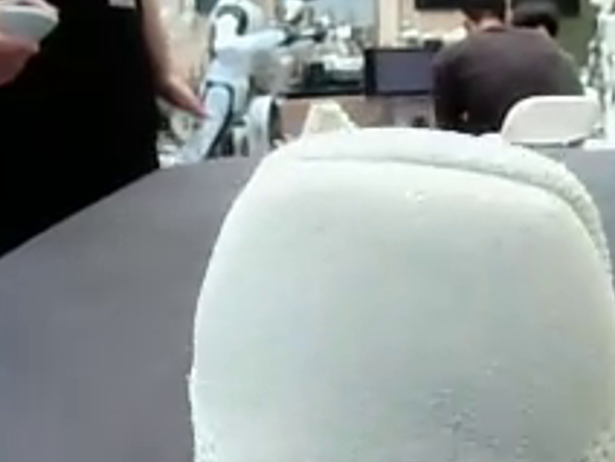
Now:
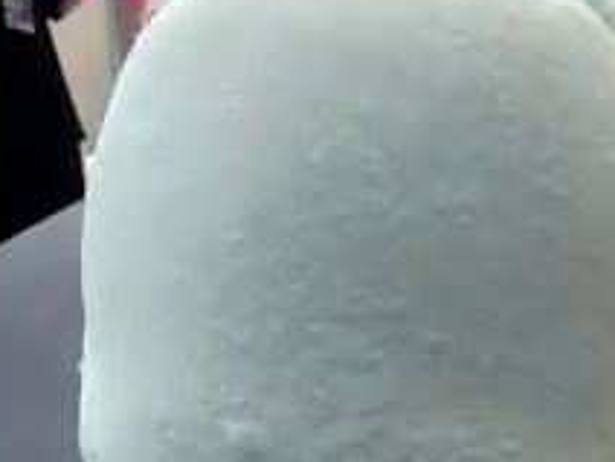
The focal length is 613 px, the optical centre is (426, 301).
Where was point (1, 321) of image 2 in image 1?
[21, 330]
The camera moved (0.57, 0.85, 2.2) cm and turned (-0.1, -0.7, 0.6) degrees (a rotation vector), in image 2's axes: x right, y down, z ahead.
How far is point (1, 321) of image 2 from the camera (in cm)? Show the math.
Same point in image 1: (21, 330)
Lens distortion: too large to triangulate
Depth by eye: about 29.6 cm
